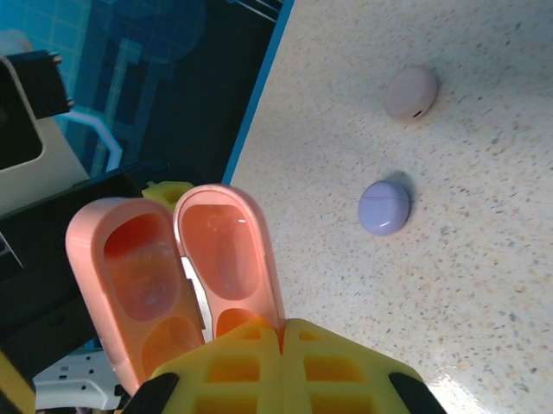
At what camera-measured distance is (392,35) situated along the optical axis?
348 millimetres

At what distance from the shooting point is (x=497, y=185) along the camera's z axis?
8.95 inches

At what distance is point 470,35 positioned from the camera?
269 mm

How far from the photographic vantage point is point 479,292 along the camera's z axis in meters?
0.223

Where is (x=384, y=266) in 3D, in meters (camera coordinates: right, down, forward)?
(0.094, 0.049, 0.295)

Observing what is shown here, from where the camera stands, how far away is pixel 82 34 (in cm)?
54.9

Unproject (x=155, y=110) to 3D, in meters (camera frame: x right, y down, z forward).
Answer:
(-0.231, -0.188, 0.635)

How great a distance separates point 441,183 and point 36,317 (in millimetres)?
267

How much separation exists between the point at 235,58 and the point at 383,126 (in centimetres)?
42.7

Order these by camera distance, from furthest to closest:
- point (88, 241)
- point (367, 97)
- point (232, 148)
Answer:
1. point (232, 148)
2. point (367, 97)
3. point (88, 241)

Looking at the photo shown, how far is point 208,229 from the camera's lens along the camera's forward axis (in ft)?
0.300

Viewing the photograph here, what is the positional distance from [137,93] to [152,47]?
84 millimetres

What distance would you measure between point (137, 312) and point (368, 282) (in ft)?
0.821

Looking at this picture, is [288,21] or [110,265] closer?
[110,265]

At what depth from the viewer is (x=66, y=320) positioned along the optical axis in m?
0.133

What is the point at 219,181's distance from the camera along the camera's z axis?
73.9 cm

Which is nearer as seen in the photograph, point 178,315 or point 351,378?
point 351,378
